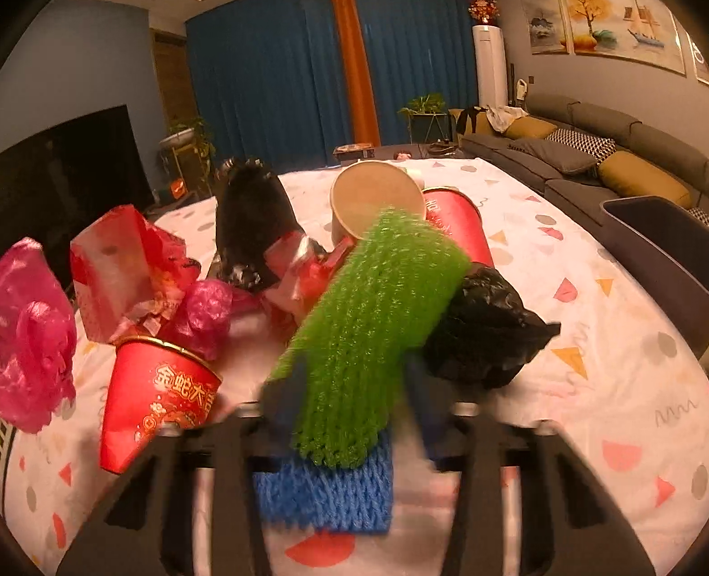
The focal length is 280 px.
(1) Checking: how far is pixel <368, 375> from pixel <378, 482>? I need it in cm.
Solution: 4.9 centimeters
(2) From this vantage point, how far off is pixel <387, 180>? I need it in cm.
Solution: 19.4 centimeters
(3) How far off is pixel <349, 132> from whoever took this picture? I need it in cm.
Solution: 273.9 centimeters
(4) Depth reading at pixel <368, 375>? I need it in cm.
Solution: 10.6 centimeters
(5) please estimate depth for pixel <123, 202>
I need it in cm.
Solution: 124.8 centimeters
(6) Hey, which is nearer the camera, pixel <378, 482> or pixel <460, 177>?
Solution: Pixel <378, 482>
